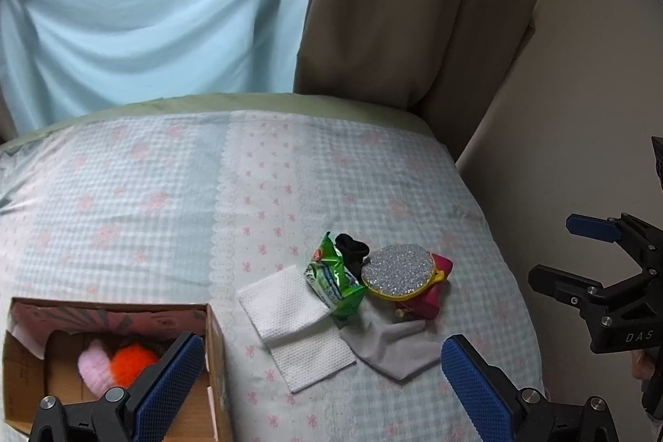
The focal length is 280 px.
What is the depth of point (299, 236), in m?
0.441
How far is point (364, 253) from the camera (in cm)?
40.8
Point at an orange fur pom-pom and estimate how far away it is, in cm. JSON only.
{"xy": [129, 360], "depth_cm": 24.6}
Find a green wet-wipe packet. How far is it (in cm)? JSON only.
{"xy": [337, 288], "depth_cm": 34.4}
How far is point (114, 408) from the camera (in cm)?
5.8
